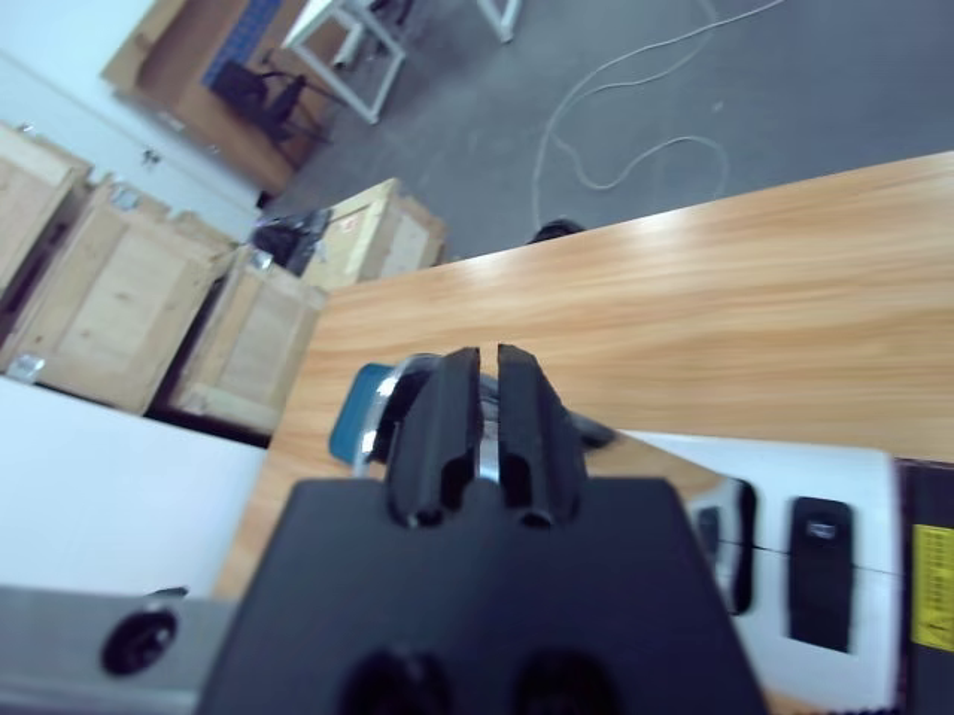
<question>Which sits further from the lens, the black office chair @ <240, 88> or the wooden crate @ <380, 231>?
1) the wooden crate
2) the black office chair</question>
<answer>2)</answer>
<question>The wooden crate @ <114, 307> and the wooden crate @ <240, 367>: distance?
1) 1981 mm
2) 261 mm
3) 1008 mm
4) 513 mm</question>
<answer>2)</answer>
